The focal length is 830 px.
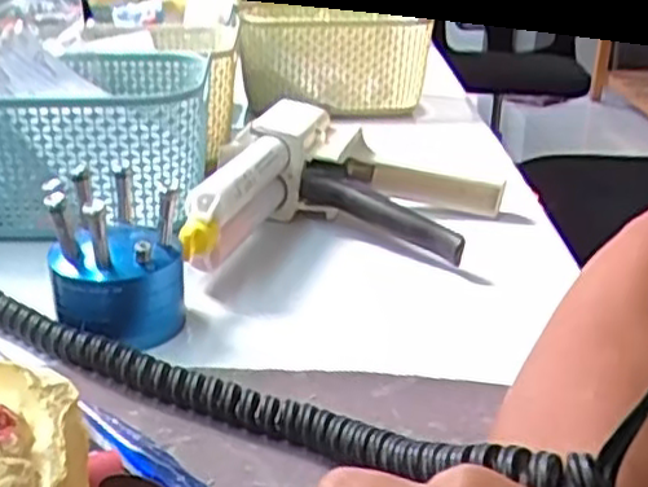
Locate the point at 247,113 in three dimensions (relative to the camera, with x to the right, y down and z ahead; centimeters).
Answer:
(-6.5, -11.1, 70.6)

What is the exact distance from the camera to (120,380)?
0.323 m

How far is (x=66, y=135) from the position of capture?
1.386 ft

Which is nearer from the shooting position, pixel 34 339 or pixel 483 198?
pixel 34 339

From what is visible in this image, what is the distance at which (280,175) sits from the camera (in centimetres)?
47.8

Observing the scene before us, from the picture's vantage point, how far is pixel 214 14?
63.9 centimetres

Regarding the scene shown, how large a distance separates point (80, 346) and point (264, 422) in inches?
3.49

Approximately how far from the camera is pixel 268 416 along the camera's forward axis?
298 millimetres

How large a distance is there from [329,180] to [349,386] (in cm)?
16.7

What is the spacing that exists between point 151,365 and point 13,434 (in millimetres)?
141

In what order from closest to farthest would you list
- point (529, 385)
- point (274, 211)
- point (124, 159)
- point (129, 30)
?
1. point (529, 385)
2. point (124, 159)
3. point (274, 211)
4. point (129, 30)

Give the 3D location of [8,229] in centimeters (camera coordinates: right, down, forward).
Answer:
(-17.3, -0.7, 44.6)

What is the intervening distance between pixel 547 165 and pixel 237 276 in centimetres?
132.6

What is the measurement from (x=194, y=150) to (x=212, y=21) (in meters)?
0.220

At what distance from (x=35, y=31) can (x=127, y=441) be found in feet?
1.011

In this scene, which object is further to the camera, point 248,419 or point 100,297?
point 100,297

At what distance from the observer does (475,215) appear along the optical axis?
0.492 metres

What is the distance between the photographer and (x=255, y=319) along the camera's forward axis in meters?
0.384

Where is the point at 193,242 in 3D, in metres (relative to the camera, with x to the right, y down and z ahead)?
(-0.061, 0.000, 0.384)

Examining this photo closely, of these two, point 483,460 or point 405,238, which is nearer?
point 483,460

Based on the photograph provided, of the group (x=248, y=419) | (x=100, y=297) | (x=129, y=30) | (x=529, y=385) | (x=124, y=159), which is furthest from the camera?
(x=129, y=30)

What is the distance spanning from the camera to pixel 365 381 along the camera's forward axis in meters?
0.331

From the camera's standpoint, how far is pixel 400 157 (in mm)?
737
